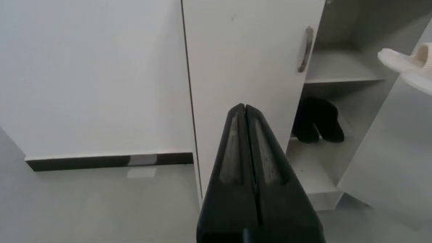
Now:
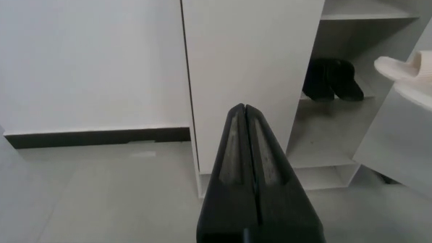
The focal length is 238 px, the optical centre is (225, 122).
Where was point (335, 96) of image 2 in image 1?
[319, 136]
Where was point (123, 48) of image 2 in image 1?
[136, 88]
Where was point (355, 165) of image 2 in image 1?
[339, 192]
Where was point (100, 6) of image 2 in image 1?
[118, 57]
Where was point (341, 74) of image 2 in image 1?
[326, 115]
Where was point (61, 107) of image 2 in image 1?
[77, 136]
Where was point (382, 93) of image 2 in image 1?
[359, 135]
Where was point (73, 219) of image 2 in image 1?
[88, 238]
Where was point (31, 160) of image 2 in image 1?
[48, 182]
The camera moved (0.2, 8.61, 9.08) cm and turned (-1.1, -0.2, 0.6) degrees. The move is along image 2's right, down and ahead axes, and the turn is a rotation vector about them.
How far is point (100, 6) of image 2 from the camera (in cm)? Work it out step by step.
Match in image 1: (118, 57)
Lens distortion: small
Corrected for the turn = (118, 57) rotated by (1.1, 0.2, -0.6) degrees = (118, 53)
Disparity in y = 53 - 6 = 47 px
Pixels from centre = 53 - 122 = -69 px
Depth = (focal length * move down - pixels from centre * move ahead) / disparity = (238 * 8.61 - (-69) * 9.08) / 47 = (2049.18 - (-626.52)) / 47 = 2675.7 / 47 = 56.9 cm
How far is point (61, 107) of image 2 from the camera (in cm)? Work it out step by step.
Match in image 1: (77, 136)
Lens distortion: small
Corrected for the turn = (77, 136) rotated by (1.1, 0.2, -0.6) degrees = (78, 133)
Disparity in y = 133 - 107 = 26 px
Pixels from centre = 133 - 122 = 11 px
Depth = (focal length * move down - pixels from centre * move ahead) / disparity = (238 * 8.61 - 11 * 9.08) / 26 = (2049.18 - 99.88) / 26 = 1949.3 / 26 = 75.0 cm
